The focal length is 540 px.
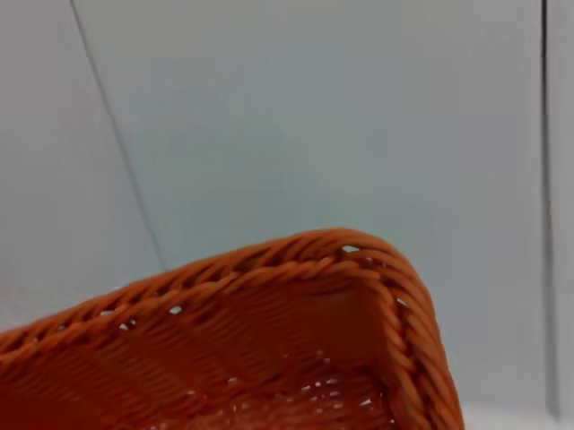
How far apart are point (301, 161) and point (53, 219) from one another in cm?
35.3

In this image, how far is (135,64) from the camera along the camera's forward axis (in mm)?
507

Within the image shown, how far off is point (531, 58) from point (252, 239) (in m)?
0.304

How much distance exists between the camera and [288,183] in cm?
49.8

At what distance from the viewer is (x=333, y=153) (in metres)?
0.464

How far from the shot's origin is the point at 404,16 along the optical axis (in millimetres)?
384

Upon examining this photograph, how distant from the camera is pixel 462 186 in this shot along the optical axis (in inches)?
17.19

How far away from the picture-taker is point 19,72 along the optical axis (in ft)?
1.821

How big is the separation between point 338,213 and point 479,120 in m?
0.148

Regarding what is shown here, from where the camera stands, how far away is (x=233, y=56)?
45.6 centimetres

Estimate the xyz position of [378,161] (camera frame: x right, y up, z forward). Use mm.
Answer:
(71, 45, 451)

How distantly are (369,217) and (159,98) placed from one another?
0.747ft

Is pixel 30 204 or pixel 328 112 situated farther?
pixel 30 204

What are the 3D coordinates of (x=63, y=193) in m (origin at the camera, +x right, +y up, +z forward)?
(-0.266, 0.027, 0.633)

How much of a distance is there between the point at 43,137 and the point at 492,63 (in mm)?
462

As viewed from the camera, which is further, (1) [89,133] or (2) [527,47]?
(1) [89,133]

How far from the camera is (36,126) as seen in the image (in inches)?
23.18

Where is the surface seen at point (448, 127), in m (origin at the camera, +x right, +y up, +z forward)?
(0.118, 0.068, 0.415)

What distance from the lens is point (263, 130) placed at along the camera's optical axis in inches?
18.90

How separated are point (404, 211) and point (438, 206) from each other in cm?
2.8
